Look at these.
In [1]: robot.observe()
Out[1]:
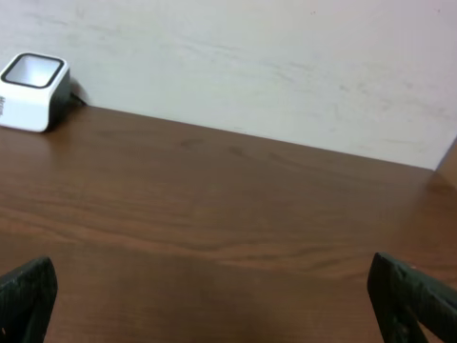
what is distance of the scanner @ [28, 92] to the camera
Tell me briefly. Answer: It's roughly 42.3 cm from the lens.
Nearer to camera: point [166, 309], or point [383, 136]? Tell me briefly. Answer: Point [166, 309], by the look of it.
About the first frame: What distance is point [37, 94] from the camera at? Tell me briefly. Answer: Maybe 42.5 cm.
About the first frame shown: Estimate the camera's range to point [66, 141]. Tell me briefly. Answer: Point [66, 141] sits about 44.6 cm away.
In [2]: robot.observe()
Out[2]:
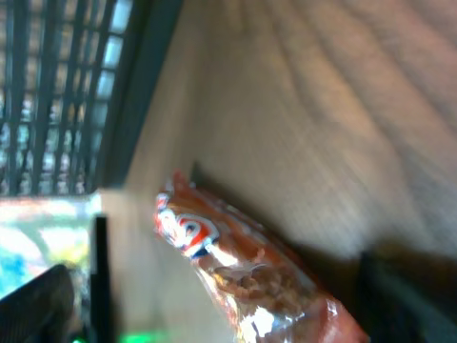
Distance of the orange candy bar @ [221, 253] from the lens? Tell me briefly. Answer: 12.2 cm or so.
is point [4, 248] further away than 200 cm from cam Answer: no
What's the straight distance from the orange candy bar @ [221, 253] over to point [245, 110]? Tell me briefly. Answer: It comes to 8.2 cm.
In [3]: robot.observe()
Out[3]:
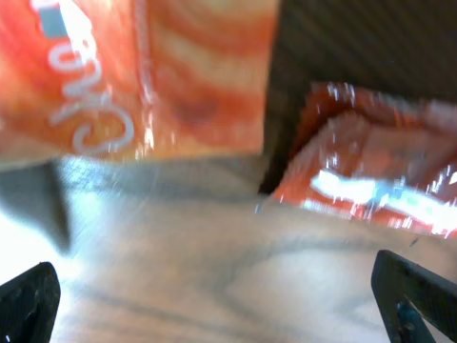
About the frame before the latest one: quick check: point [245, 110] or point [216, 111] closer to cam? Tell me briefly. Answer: Point [245, 110].
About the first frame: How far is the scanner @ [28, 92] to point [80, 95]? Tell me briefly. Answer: 14.3 cm
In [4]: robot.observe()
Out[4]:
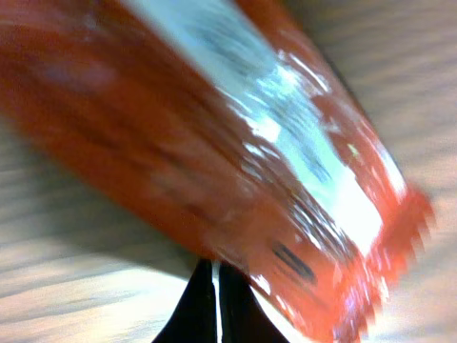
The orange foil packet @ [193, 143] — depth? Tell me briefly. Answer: Around 7.9 cm.
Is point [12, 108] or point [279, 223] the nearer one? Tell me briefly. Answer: That's point [12, 108].
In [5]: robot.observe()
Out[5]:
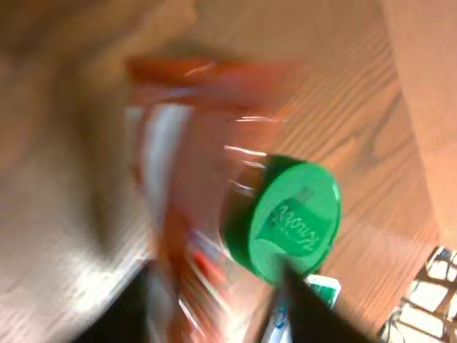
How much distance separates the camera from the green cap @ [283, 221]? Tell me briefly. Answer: The depth is 15.7 cm.
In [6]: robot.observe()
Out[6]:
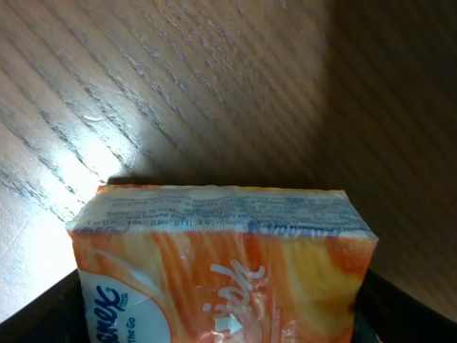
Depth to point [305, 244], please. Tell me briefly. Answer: The camera is 6.9 cm from point [305, 244].
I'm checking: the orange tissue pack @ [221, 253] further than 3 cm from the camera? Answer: yes
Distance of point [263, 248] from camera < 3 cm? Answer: no
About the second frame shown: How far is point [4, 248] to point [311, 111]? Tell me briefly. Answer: Best guess: 126.4 cm.
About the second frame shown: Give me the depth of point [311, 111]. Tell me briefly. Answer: Point [311, 111] sits about 12.7 cm away.
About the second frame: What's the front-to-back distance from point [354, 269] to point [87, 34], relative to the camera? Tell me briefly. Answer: 18.7 cm, approximately.
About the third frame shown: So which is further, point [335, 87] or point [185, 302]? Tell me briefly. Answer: My answer is point [185, 302].
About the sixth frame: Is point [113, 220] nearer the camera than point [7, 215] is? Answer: yes
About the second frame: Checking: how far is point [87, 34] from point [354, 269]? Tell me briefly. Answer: It comes to 29.3 cm.
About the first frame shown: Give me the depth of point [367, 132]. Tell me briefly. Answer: Its depth is about 62.2 cm.
